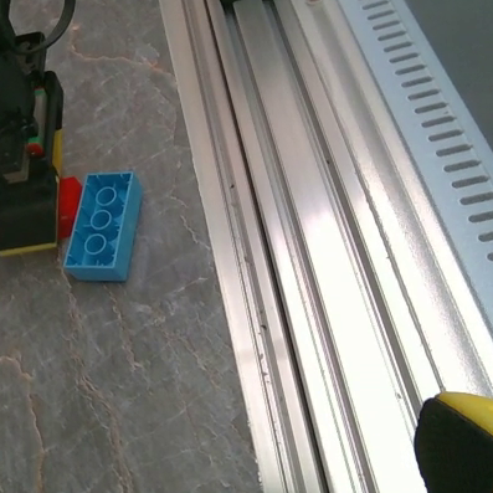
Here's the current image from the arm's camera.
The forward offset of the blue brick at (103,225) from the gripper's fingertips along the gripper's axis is 19.7 centimetres.
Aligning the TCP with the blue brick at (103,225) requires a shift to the left.
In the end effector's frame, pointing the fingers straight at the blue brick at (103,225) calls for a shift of 4.7 centimetres to the left and 5.2 centimetres down.
